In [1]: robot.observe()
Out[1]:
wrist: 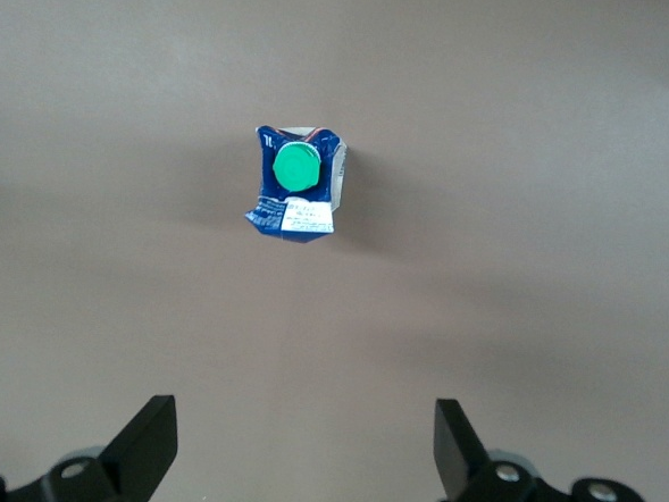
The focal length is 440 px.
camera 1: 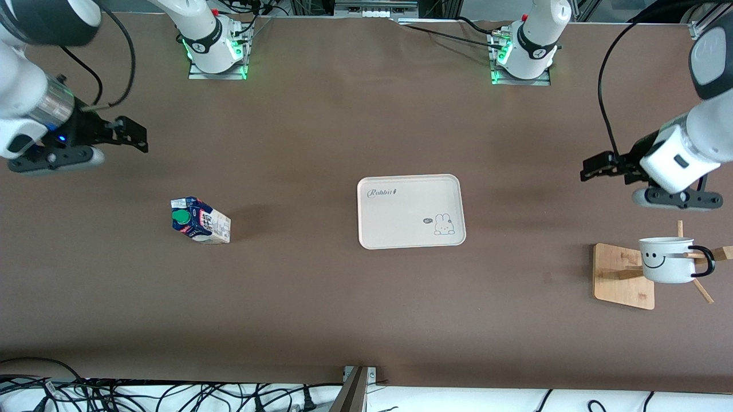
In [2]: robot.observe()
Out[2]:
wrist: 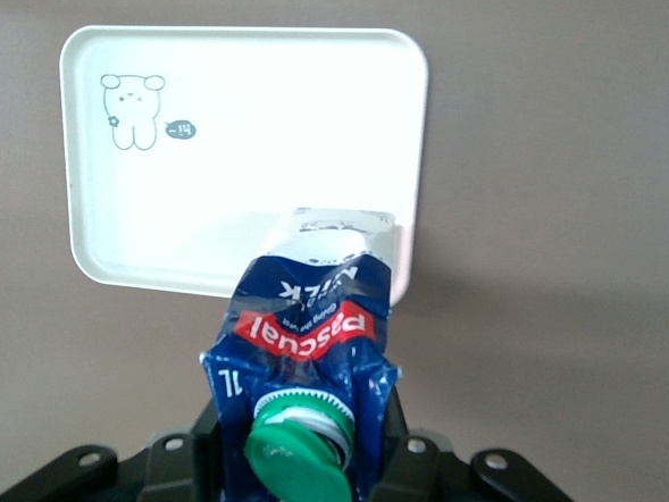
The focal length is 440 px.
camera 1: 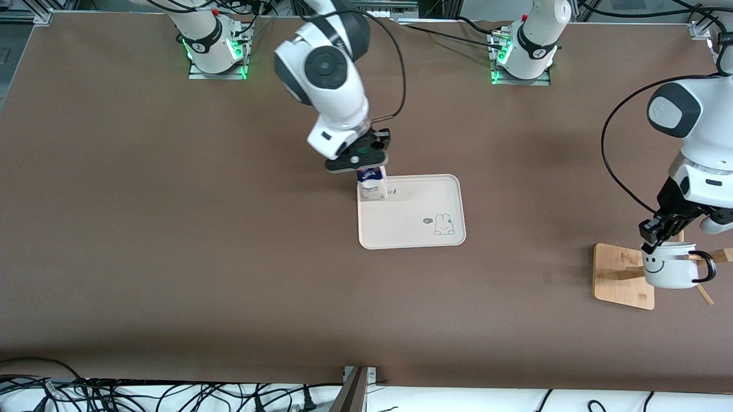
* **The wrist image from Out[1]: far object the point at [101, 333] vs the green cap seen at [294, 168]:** The point at [101, 333]
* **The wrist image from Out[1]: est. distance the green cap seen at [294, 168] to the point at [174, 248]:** 276 mm
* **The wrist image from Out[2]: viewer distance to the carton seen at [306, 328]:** 148 mm
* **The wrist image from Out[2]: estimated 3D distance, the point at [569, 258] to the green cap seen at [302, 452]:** 297 mm
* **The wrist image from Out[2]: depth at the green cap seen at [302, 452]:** 114 mm
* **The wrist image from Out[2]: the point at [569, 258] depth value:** 337 mm
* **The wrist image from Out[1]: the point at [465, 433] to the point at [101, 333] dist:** 533 mm
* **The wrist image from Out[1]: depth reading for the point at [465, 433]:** 123 mm
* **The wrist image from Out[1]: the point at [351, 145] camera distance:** 484 mm
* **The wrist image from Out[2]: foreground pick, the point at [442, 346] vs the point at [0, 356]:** The point at [442, 346]
